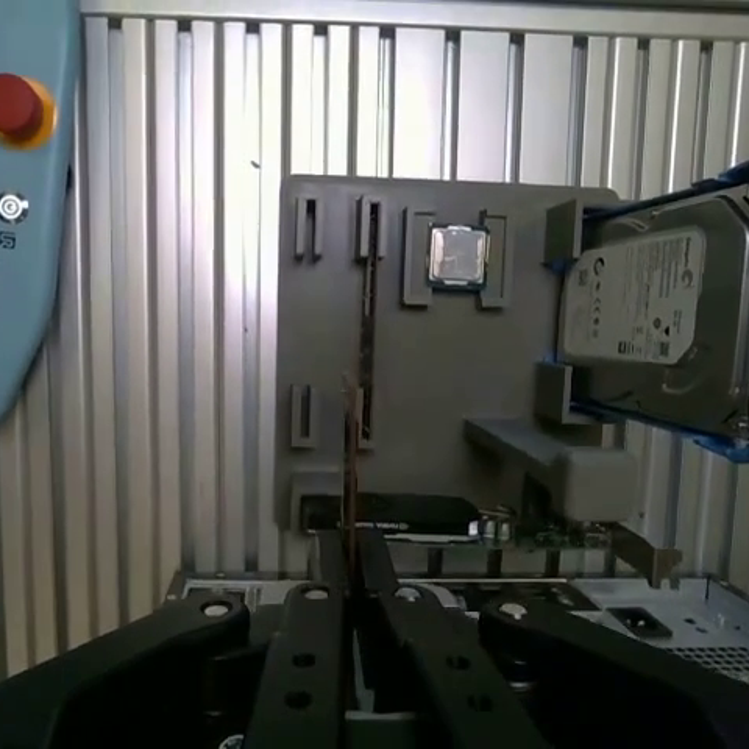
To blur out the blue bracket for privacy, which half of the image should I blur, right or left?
Right.
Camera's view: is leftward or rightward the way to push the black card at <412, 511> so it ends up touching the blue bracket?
Rightward.
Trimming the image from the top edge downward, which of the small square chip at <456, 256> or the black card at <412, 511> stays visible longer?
The black card.
